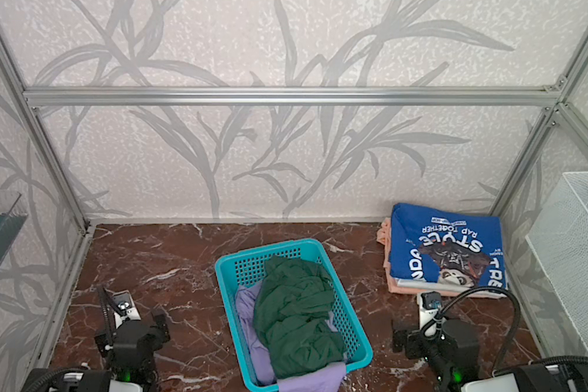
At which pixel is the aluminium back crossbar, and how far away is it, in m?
(515, 96), 0.967 m
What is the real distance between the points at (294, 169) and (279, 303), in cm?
38.7
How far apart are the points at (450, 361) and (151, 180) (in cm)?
86.1
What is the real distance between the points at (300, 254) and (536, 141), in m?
0.64
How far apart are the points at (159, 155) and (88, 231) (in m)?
0.34
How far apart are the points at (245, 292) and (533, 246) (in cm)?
64.4
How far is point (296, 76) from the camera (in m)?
0.96
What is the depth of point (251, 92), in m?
0.98
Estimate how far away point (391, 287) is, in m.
1.07
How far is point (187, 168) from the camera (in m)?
1.15
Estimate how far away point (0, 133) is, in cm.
92.4
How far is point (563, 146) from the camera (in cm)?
99.6
